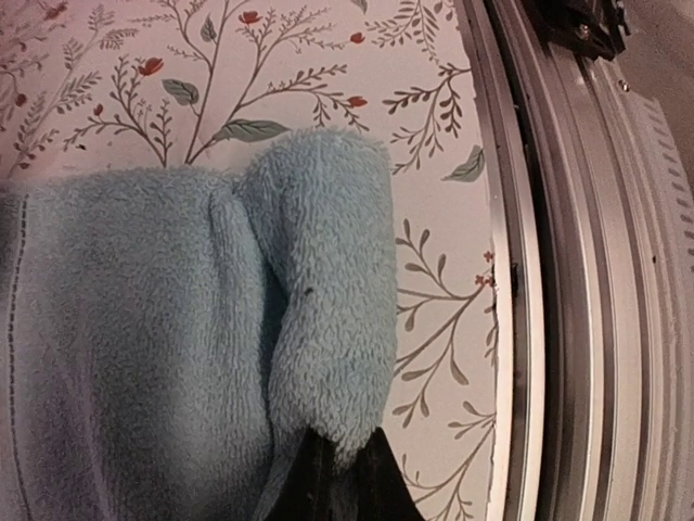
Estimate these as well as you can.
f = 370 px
What depth would a depth sensor at the camera report for the light blue towel located at (x=198, y=315)? Give it in cm. Reply in plain English.
The range from the camera to the light blue towel located at (x=198, y=315) is 10.6 centimetres.

how far to strafe and how far to raise or lower to aim at the light blue towel located at (x=198, y=315)
Give it in cm. Reply in plain English.
For a straight-on approach to the light blue towel located at (x=198, y=315), shift the end effector 4.5 centimetres left and 2.5 centimetres up.

